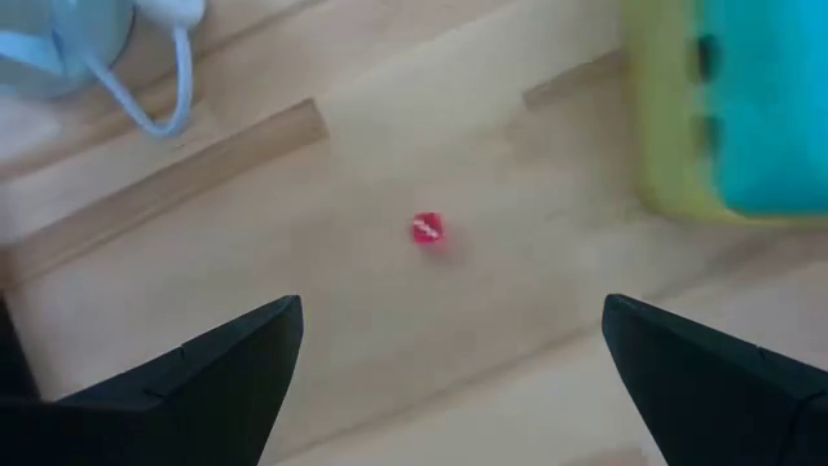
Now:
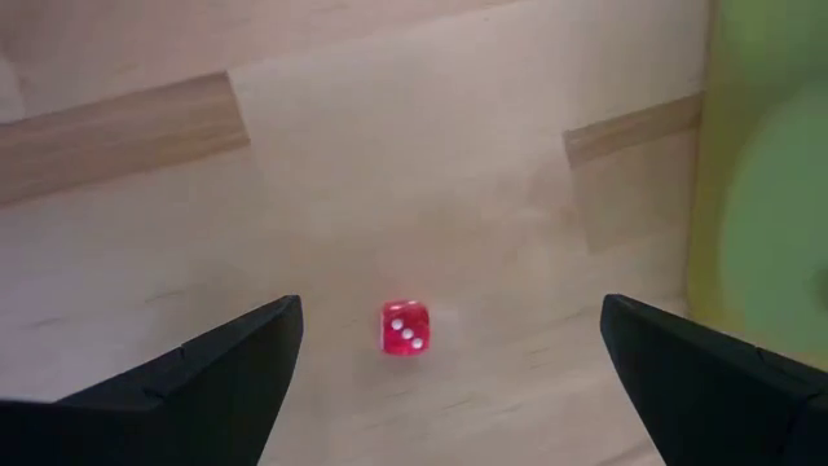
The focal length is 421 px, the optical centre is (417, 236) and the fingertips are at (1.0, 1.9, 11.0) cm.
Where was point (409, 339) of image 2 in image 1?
[430, 233]
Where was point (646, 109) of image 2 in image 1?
[579, 65]
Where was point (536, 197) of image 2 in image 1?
[510, 136]
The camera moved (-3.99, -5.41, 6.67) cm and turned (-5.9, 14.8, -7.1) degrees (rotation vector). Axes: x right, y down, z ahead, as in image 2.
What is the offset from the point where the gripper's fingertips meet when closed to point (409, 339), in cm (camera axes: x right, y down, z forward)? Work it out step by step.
Match in image 1: (430, 233)
Lens distortion: small
Corrected for the turn = (430, 233) rotated by (5.9, -14.8, 7.1) degrees = (323, 183)
Disparity in y = 183 − 339 = -156 px
Pixels from centre = 183 − 236 = -53 px
Depth = (focal length × move down − pixels from centre × move ahead) ÷ disparity = (421 × (-5.41) − (-53) × 6.67) ÷ (-156) = (-2277.61 − (-353.51)) ÷ (-156) = -1924.1 ÷ (-156) = 12.3 cm
Right of the camera = (x − centre x) × depth ÷ focal length = (409 − 417) × 12.3 ÷ 421 = -0.2 cm
Down from the camera = (y − centre y) × depth ÷ focal length = (339 − 236) × 12.3 ÷ 421 = 3.0 cm
Offset = (right, down, depth) − fingertips = (-0.2, 3.0, 12.3) − (1.0, 1.9, 11.0) = (-1.2, 1.1, 1.3) cm
Would closing now pinch that exact spot? maybe
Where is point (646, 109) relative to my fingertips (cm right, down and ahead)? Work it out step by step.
Match in image 1: (579, 65)
Lens distortion: small
Corrected for the turn = (579, 65) rotated by (5.9, -14.8, 7.1) degrees = (489, 41)
Disparity in x = 489 − 646 = -157 px
Pixels from centre = 489 − 417 = 72 px
Depth = (focal length × move right − pixels from centre × move ahead) ÷ disparity = (421 × (-3.99) − 72 × 6.67) ÷ (-157) = (-1679.79 − 480.24) ÷ (-157) = -2160.03 ÷ (-157) = 13.8 cm
Right of the camera = (x − centre x) × depth ÷ focal length = (646 − 417) × 13.8 ÷ 421 = 7.5 cm
Down from the camera = (y − centre y) × depth ÷ focal length = (109 − 236) × 13.8 ÷ 421 = -4.2 cm
Offset = (right, down, depth) − fingertips = (7.5, -4.2, 13.8) − (1.0, 1.9, 11.0) = (6.5, -6.1, 2.8) cm
Would closing now pinch that exact spot? no
